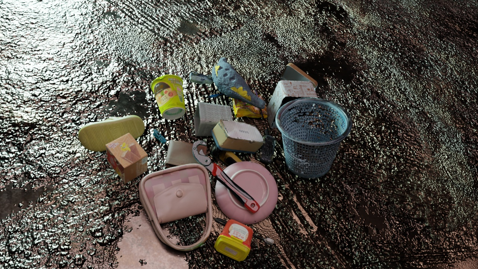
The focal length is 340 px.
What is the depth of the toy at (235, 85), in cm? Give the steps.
Edges: (219, 59), (263, 108)
Physical span parallel to the image plane: about 23.8 cm
Apparent span = sqrt((263 - 219)^2 + (108 - 59)^2) = 66 px
Depth = focal length * physical span / apparent span = 340 * 23.8 / 66 = 122.6 cm
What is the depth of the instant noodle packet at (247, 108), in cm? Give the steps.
Edges: (232, 108), (266, 109)
Physical span parallel to the image plane: about 12.3 cm
Apparent span = sqrt((266 - 232)^2 + (109 - 108)^2) = 34 px
Depth = focal length * physical span / apparent span = 340 * 12.3 / 34 = 123.0 cm
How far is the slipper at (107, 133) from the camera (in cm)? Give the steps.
Edges: (79, 141), (144, 124)
Physical span parallel to the image plane: about 20.4 cm
Apparent span = sqrt((144 - 79)^2 + (141 - 124)^2) = 67 px
Depth = focal length * physical span / apparent span = 340 * 20.4 / 67 = 103.5 cm
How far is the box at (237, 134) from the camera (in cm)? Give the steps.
Edges: (211, 133), (263, 139)
Physical span parallel to the image plane: about 16.9 cm
Apparent span = sqrt((263 - 211)^2 + (139 - 133)^2) = 52 px
Depth = focal length * physical span / apparent span = 340 * 16.9 / 52 = 110.5 cm
